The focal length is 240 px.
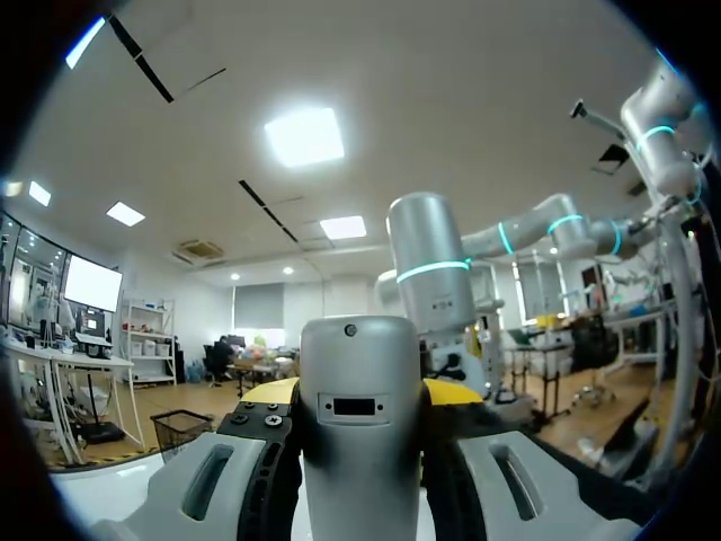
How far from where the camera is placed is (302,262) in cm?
448.2

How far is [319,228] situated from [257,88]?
2391 millimetres

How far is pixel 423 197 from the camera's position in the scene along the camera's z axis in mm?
303

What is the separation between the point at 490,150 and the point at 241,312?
5762 mm

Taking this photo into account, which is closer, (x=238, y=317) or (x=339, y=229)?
(x=339, y=229)

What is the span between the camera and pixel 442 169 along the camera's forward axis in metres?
2.348

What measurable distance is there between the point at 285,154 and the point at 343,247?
242.2 cm

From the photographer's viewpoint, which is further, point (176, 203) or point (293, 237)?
point (293, 237)

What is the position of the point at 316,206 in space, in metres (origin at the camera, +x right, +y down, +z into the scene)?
(-0.646, -0.931, 2.941)

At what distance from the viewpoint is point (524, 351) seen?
186.0cm

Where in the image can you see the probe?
(361,451)

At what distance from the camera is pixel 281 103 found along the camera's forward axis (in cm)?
140.2

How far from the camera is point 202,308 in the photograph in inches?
181.57

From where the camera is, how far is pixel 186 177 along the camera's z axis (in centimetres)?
189.2

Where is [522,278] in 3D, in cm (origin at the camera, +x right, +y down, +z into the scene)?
(361.9, 0.1, 470.0)

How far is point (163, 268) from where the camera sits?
3660 millimetres

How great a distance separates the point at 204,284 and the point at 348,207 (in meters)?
4.167

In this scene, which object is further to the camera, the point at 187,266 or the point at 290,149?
the point at 187,266
